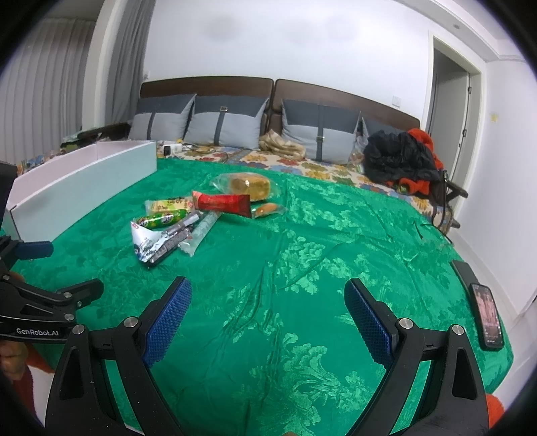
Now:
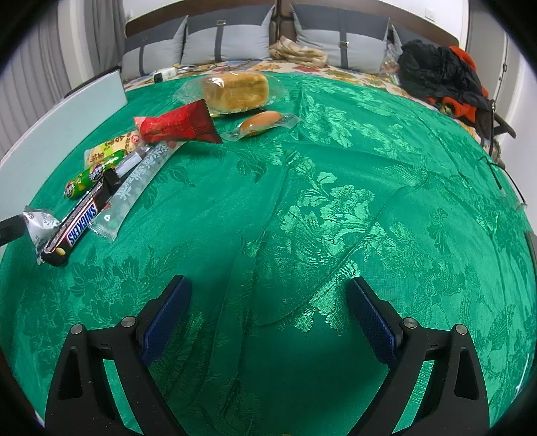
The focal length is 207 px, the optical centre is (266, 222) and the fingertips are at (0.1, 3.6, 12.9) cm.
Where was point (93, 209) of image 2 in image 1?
[177, 237]
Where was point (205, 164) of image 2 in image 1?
[238, 228]
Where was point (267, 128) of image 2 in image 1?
[270, 213]
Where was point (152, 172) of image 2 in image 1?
[209, 227]
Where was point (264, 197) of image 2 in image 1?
[272, 246]
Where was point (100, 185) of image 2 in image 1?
[179, 226]
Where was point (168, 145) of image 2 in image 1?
[216, 213]
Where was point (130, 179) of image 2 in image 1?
[201, 227]
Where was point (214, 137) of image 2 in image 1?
[248, 214]
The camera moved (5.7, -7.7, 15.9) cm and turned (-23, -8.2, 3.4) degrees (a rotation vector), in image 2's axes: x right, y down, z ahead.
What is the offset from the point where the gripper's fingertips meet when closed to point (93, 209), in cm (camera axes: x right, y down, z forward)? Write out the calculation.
Match in image 1: (177, 237)
Lens distortion: too large to triangulate
Estimated depth ≈ 13.6 cm
Right of the camera ≈ -15.3 cm
Down from the camera ≈ -1.2 cm
Offset = (right, down, depth) − fingertips = (-15.3, -1.2, 13.6) − (0.1, 3.6, 12.9) = (-15.4, -4.8, 0.7) cm
Would the fingertips close on that exact spot? no
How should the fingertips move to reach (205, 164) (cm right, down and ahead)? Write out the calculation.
Match in image 1: (238, 228)
Lens distortion: too large to triangulate
Estimated depth ≈ 18.4 cm
Right of the camera ≈ -5.7 cm
Down from the camera ≈ -5.5 cm
Offset = (right, down, depth) − fingertips = (-5.7, -5.5, 18.4) − (0.1, 3.6, 12.9) = (-5.8, -9.1, 5.5) cm
Would the fingertips close on that exact spot? no
